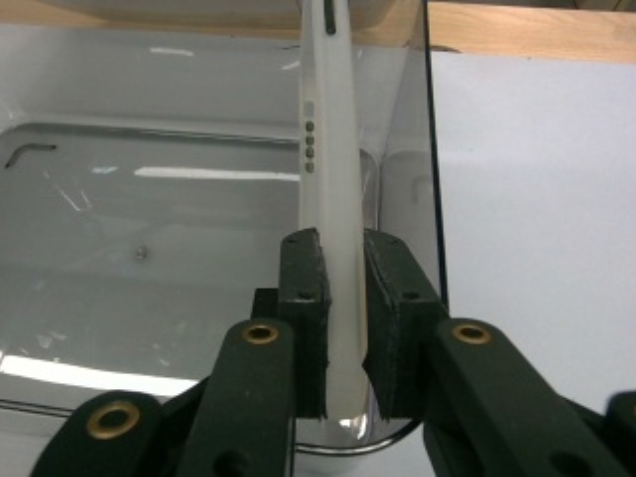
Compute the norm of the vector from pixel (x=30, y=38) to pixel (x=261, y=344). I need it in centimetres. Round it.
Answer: 34 centimetres
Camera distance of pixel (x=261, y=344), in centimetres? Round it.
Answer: 7 centimetres
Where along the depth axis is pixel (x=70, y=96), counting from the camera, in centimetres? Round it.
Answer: 27 centimetres
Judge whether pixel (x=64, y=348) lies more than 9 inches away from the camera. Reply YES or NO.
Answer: NO
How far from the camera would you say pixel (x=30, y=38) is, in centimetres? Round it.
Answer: 30 centimetres
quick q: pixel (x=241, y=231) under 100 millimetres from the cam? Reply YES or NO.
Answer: NO
